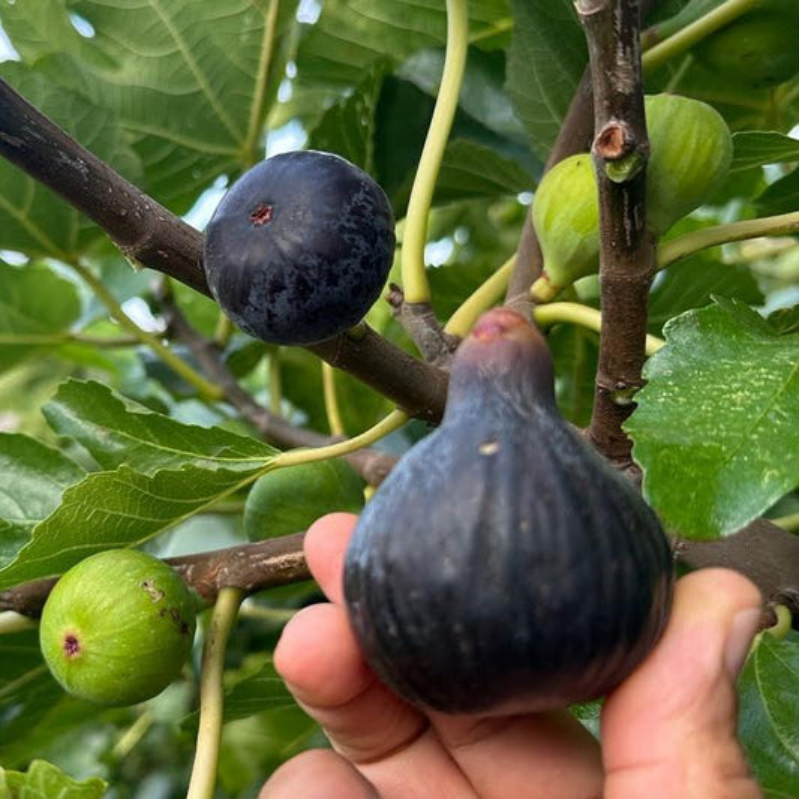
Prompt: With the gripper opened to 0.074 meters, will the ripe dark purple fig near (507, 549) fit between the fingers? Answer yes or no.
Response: yes

